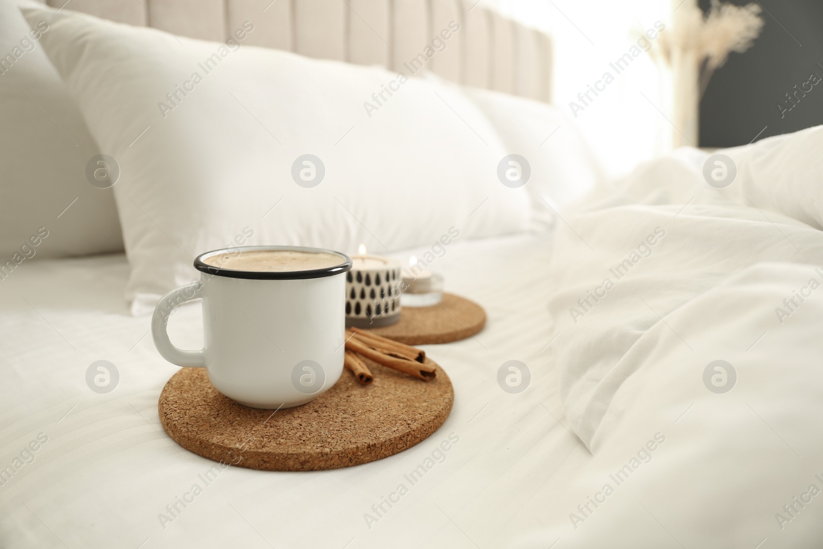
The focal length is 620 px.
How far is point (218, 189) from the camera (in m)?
0.551
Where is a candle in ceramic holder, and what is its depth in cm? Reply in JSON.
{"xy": [372, 290], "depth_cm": 50.2}
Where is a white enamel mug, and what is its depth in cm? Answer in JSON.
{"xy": [263, 329], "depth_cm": 33.4}
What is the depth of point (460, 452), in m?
0.330
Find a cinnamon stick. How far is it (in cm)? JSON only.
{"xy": [392, 360], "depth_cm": 40.9}
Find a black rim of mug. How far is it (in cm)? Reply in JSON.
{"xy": [271, 274], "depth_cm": 32.7}
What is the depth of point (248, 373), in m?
0.336
